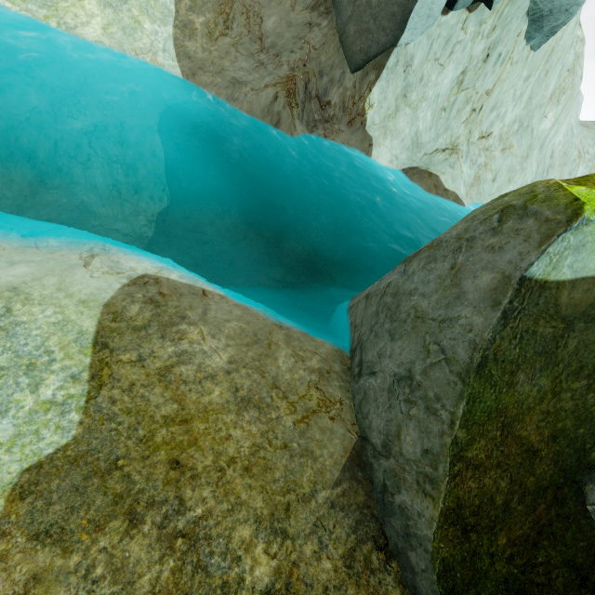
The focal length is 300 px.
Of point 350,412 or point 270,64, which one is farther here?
point 270,64

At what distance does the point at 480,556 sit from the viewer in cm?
430

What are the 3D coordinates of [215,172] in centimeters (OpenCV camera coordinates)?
(-426, -647, 1540)

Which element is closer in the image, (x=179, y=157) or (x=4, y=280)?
(x=4, y=280)

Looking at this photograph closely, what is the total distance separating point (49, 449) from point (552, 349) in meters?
7.10

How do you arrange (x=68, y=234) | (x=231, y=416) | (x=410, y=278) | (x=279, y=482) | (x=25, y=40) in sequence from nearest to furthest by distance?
(x=279, y=482) → (x=231, y=416) → (x=410, y=278) → (x=68, y=234) → (x=25, y=40)

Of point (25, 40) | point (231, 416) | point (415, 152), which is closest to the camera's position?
point (231, 416)

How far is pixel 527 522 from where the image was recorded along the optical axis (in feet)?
14.2

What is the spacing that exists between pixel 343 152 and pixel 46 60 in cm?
1399

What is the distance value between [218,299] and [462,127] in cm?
1918

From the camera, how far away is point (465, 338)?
4613 millimetres

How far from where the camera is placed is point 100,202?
13.2 m

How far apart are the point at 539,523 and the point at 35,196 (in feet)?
60.1

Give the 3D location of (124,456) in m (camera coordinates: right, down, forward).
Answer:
(-2.51, 2.30, 4.30)

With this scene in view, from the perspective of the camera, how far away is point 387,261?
16.9 m

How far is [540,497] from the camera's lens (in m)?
4.32

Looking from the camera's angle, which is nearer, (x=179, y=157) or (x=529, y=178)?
(x=179, y=157)

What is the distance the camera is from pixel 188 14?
14695mm

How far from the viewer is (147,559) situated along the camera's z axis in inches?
148

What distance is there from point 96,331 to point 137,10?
17.0 meters

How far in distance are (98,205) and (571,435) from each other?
16.6 meters

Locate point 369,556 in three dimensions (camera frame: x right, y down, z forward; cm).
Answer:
(114, 408, 469)

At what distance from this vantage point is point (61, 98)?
40.6ft
